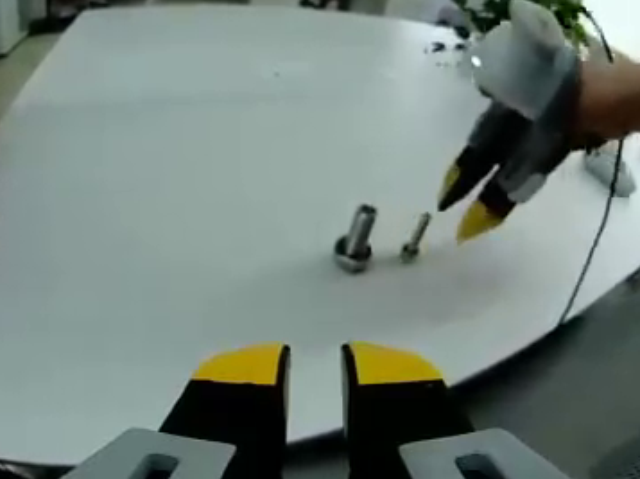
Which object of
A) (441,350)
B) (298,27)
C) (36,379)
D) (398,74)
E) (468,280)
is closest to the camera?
(36,379)

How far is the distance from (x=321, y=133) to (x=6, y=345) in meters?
0.47

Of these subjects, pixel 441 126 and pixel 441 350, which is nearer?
pixel 441 350

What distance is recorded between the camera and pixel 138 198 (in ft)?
1.24

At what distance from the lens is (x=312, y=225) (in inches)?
15.86

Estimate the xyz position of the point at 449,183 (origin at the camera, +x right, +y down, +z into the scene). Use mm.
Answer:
(123, -50, 344)

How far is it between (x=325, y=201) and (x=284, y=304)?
0.484 feet

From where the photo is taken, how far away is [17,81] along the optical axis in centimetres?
183.4

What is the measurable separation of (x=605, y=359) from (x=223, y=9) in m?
1.22

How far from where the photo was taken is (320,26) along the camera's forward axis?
97.7cm

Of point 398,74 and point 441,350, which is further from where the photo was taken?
point 398,74

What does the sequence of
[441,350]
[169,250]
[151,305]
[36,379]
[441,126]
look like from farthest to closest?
1. [441,126]
2. [169,250]
3. [441,350]
4. [151,305]
5. [36,379]

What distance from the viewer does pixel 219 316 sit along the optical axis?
1.006 feet

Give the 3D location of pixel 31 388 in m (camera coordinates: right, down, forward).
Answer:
(-0.219, 0.128, 0.216)

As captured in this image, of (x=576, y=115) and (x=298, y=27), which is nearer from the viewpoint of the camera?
(x=576, y=115)

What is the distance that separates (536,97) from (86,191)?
1.458ft

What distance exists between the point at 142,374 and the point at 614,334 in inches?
19.65

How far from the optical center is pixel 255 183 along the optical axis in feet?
1.41

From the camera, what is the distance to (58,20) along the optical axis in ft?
8.57

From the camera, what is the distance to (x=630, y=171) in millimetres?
595

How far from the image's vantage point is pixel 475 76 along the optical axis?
0.779ft

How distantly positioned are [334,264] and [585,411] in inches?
12.06

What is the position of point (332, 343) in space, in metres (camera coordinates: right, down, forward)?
(0.011, 0.087, 0.309)
